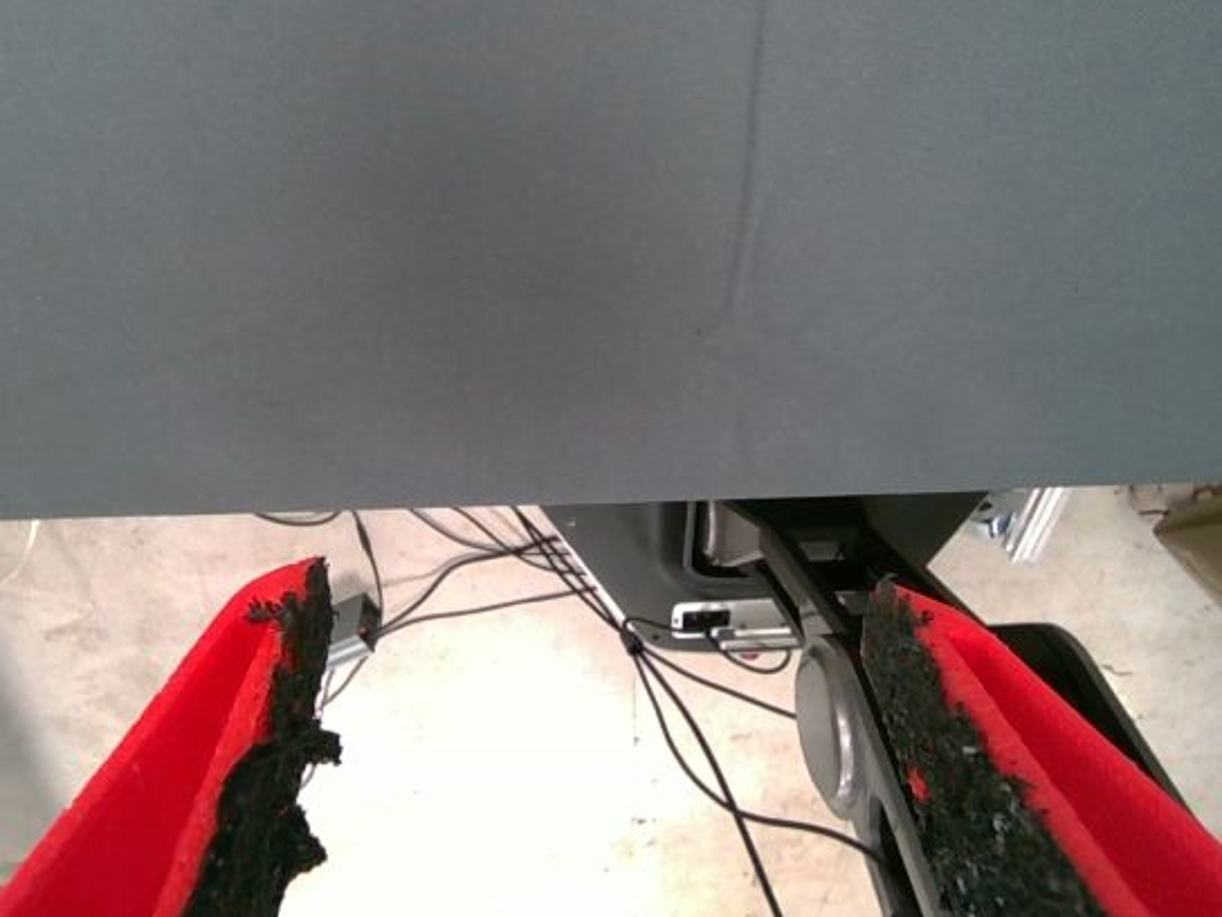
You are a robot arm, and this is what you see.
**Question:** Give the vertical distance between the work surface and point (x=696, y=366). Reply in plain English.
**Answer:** Its height is 0.000 m.

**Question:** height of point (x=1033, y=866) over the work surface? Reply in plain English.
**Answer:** It's 0.205 m up.

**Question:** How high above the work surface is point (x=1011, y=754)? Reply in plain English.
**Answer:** Its height is 0.198 m.

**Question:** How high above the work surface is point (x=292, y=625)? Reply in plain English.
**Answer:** It's 0.182 m up.

